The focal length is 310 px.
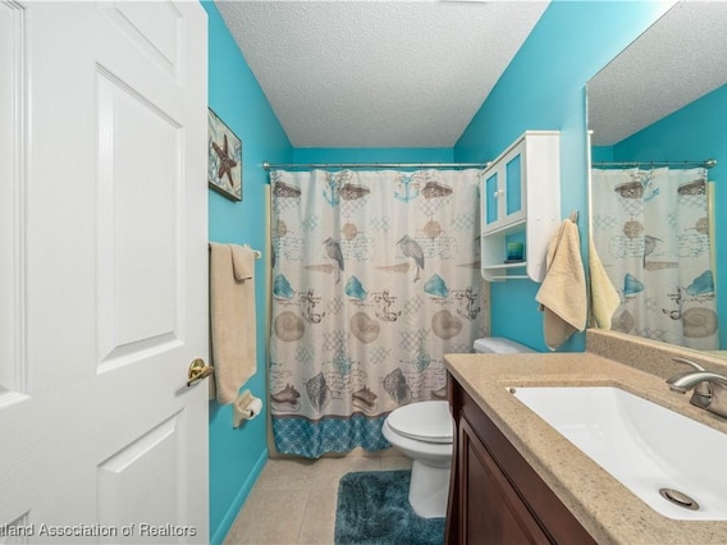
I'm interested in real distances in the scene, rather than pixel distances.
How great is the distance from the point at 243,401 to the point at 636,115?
5.96ft

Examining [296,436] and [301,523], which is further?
[296,436]

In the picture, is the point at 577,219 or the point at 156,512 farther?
the point at 577,219

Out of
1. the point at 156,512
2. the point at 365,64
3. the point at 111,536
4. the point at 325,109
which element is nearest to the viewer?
the point at 111,536

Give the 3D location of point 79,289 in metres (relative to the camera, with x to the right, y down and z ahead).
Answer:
(-0.45, 0.03, 0.50)

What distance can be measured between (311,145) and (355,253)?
51.3 inches

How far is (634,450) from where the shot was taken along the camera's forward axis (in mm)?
667

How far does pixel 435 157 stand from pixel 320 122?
1081 mm

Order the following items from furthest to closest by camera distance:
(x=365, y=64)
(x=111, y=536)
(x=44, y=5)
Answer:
(x=365, y=64)
(x=111, y=536)
(x=44, y=5)

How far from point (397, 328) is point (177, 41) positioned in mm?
1632

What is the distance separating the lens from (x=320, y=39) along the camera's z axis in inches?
58.0

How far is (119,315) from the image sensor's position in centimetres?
58

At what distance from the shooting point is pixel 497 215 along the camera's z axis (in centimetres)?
151

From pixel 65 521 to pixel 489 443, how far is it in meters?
0.82

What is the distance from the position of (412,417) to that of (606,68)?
5.19 feet

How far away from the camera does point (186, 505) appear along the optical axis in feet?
2.51

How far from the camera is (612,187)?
0.99 m

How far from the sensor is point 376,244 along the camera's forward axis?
194 centimetres

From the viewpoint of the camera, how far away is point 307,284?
6.34ft

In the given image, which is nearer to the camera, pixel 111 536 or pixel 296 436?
pixel 111 536

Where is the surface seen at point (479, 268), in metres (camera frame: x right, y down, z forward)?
(0.75, -0.03, 1.93)

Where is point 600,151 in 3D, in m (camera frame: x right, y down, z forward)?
(0.82, -0.42, 1.02)

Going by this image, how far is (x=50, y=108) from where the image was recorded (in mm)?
460
